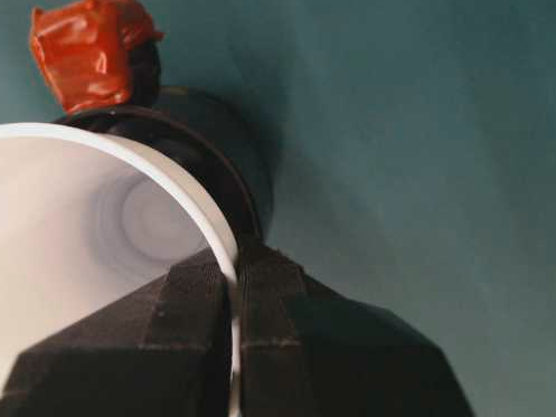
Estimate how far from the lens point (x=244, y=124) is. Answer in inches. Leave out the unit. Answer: 9.2
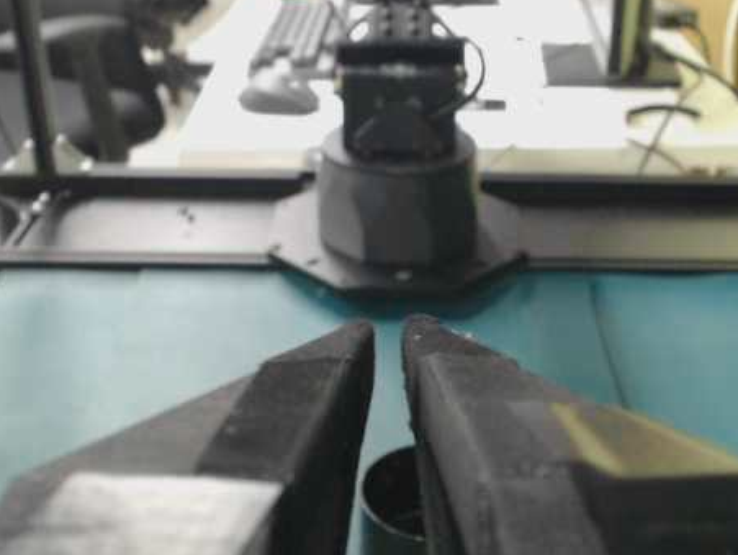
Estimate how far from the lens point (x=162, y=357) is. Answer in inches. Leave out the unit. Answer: 28.0
